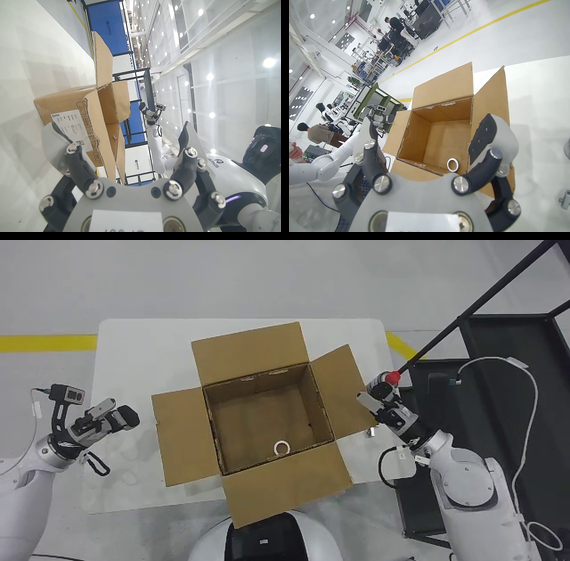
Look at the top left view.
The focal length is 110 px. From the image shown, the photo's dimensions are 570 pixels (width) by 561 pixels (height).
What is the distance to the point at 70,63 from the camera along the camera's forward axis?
1.478ft

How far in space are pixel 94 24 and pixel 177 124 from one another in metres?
5.970

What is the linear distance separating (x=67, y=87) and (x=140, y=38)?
768.8 cm

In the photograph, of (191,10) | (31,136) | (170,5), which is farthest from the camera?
(170,5)

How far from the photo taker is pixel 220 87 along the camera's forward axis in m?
3.848

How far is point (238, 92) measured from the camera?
3.387 m

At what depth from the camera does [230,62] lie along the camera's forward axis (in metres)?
3.361

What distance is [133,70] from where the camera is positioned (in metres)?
1.039

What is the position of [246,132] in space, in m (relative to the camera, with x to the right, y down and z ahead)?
(3.890, 0.493, 3.380)

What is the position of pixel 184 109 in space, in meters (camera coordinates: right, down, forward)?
(2.728, -0.473, 5.619)

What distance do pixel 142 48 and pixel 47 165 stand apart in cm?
771.2

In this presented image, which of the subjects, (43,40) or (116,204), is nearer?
(116,204)

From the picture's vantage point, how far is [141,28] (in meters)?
6.222

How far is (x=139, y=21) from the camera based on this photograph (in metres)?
6.119

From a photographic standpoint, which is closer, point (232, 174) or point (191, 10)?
point (232, 174)

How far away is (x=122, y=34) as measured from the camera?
2.882 m

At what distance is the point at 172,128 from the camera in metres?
6.730

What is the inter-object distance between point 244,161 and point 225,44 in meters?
4.759

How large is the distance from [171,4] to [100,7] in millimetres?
3560

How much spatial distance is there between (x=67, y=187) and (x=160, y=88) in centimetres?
749.2

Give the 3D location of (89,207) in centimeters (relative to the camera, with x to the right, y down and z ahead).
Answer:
(-2.3, 4.7, 5.2)

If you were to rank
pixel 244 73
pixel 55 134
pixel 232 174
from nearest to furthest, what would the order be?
1. pixel 55 134
2. pixel 232 174
3. pixel 244 73

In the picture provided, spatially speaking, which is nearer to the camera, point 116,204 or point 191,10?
point 116,204
